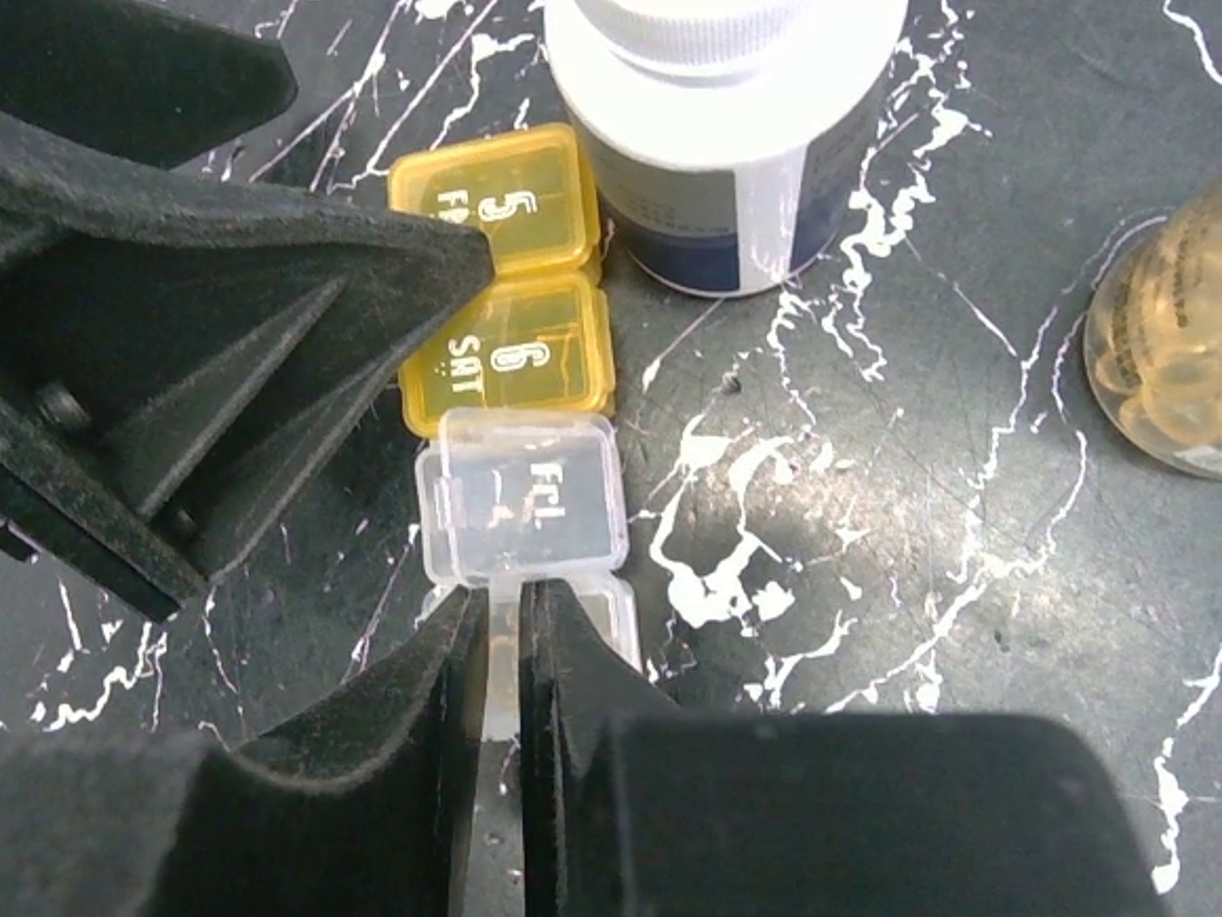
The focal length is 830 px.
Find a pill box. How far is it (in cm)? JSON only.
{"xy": [508, 264], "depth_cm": 15.9}
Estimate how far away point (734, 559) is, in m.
0.170
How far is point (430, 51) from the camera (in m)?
0.193
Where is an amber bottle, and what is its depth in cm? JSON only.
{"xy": [1164, 346], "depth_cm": 12.7}
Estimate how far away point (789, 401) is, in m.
0.169
